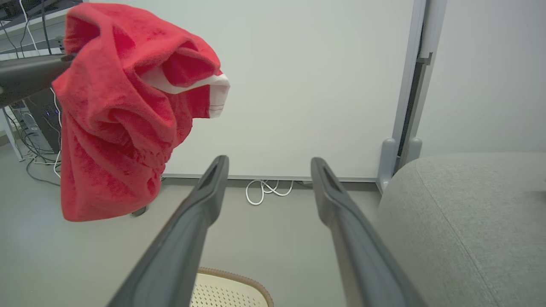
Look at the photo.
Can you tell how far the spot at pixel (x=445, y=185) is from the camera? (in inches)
12.8 in
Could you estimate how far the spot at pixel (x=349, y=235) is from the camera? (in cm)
6.8 cm
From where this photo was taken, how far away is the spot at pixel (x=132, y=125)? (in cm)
12.3 cm
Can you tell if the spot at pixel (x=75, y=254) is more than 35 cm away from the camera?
yes
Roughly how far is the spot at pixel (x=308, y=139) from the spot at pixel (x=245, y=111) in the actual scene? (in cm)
24.7 cm
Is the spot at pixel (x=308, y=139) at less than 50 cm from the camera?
no
